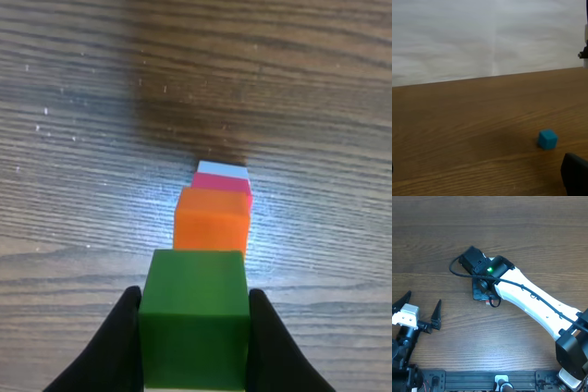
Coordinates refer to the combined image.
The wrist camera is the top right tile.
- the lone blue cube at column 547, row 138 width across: 4 cm.
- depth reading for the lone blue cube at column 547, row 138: 34 cm.
